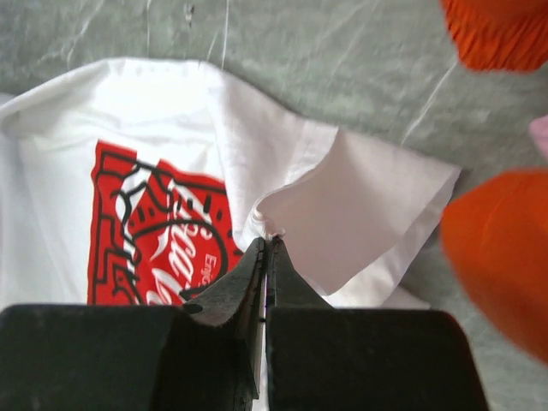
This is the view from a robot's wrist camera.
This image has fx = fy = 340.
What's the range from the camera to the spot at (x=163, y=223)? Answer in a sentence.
Relative to the camera, the spot at (x=163, y=223) sits at a depth of 0.364 m.
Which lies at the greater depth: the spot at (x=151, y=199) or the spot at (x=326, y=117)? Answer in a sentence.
Of the pair the spot at (x=151, y=199) and the spot at (x=326, y=117), the one farther out is the spot at (x=151, y=199).
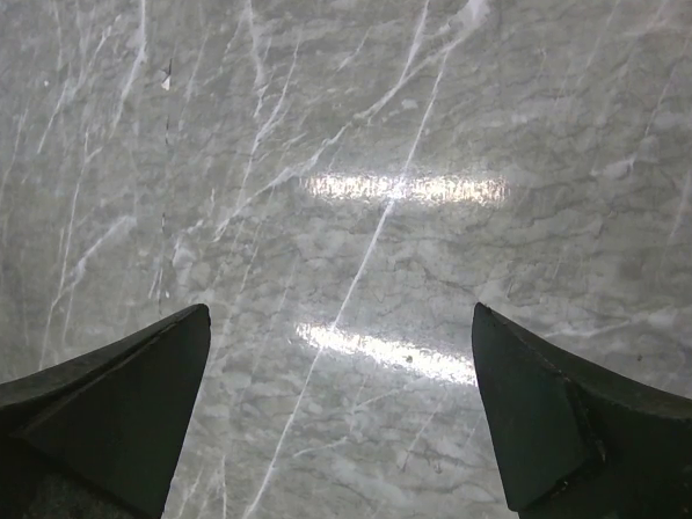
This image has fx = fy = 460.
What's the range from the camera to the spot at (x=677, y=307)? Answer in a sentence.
Relative to the camera, the spot at (x=677, y=307) sits at a depth of 0.183 m.
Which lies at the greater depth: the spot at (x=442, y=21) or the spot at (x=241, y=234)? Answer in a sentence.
Of the pair the spot at (x=442, y=21) and the spot at (x=241, y=234), the one farther out is the spot at (x=241, y=234).
